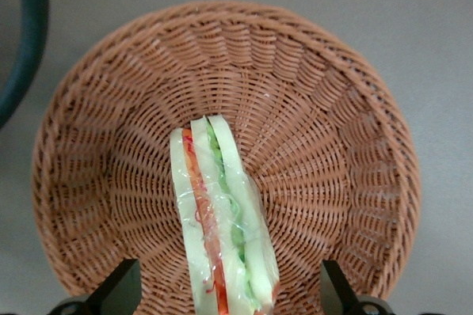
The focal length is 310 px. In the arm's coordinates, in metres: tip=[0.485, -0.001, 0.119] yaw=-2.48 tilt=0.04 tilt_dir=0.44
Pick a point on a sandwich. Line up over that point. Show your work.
Sandwich: at (223, 233)
Going straight down, the gripper lands at: (236, 247)
Gap right in the picture ≈ -0.009 m
Gap up in the picture ≈ 0.007 m
Picture right, in the arm's axes = (cos(yaw), sin(yaw)) = (cos(-2.48), sin(-2.48)) = (-0.789, -0.614)
Picture up, in the arm's axes = (-sin(yaw), cos(yaw)) = (0.614, -0.789)
Move = gap right × picture right + gap up × picture up = -0.009 × (-0.789, -0.614) + 0.007 × (0.614, -0.789) = (0.011, 0.000) m
Goal = tip + move = (0.485, -0.001) + (0.011, 0.000) = (0.496, -0.001) m
Distance to move = √(0.011² + 0.000²) = 0.011 m
Lined up to begin with (within 0.02 m)? 0.011 < 0.02, so yes
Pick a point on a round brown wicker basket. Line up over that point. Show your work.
Round brown wicker basket: at (333, 130)
Going straight down, the gripper lands at: (236, 247)
Gap right in the picture ≈ 0.075 m
Gap up in the picture ≈ 0.065 m
Picture right, in the arm's axes = (cos(yaw), sin(yaw)) = (cos(-2.48), sin(-2.48)) = (-0.789, -0.614)
Picture up, in the arm's axes = (-sin(yaw), cos(yaw)) = (0.614, -0.789)
Move = gap right × picture right + gap up × picture up = 0.075 × (-0.789, -0.614) + 0.065 × (0.614, -0.789) = (-0.019, -0.097) m
Goal = tip + move = (0.485, -0.001) + (-0.019, -0.097) = (0.466, -0.098) m
Distance to move = √((-0.019)² + (-0.097)²) = 0.099 m
Lined up to begin with (within 0.02 m)? 0.099 ≥ 0.02, so no
